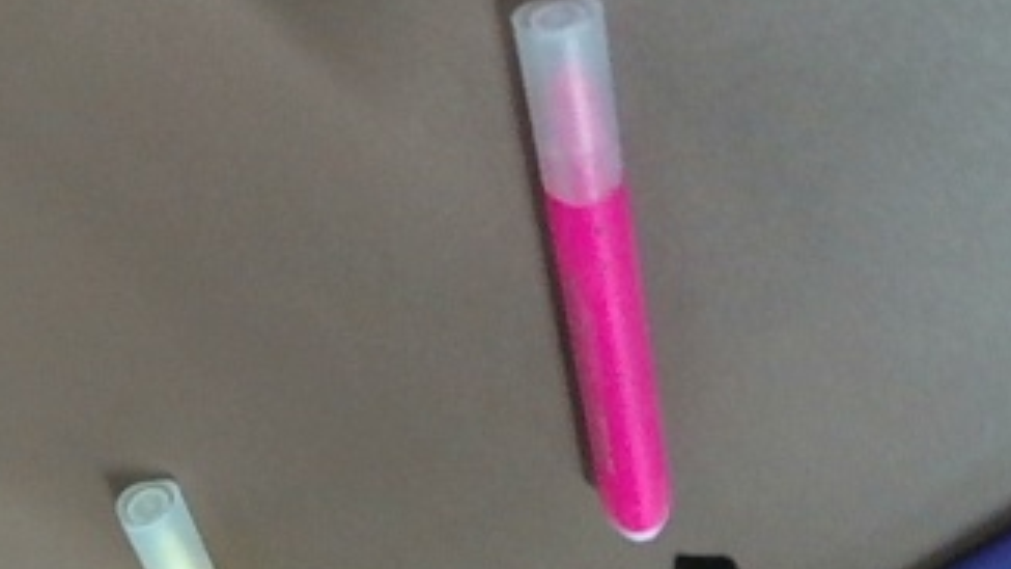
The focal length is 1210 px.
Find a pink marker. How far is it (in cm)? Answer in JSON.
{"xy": [595, 272], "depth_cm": 22.8}
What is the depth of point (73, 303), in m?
0.250
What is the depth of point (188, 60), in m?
0.216
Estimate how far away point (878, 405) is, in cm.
25.9
